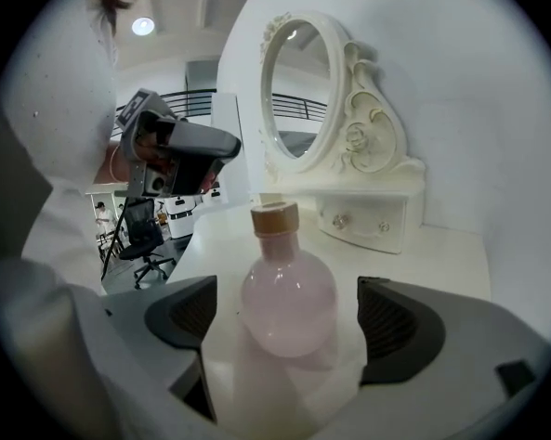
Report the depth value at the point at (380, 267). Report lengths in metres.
about 0.147 m

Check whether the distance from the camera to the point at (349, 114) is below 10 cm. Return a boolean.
false

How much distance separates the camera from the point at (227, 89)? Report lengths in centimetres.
about 148.7 cm

